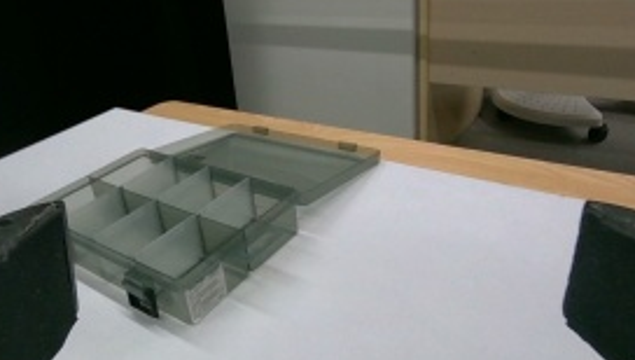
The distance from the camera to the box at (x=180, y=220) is 38.6 centimetres.
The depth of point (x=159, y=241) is 35.0 centimetres.
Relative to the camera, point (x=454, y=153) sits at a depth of 55.4 centimetres.
